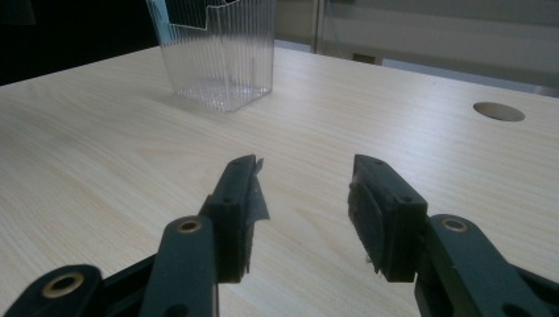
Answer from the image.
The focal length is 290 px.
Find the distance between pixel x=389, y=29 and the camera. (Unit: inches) Somewhere near 57 in.
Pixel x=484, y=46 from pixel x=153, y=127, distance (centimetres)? Roughly 153 cm.
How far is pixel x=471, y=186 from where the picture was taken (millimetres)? 212 mm.
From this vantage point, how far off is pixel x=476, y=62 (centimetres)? I'd estimate 134 cm.
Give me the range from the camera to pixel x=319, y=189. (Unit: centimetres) Roughly 21 cm from the viewpoint.
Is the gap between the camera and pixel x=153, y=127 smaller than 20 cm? no
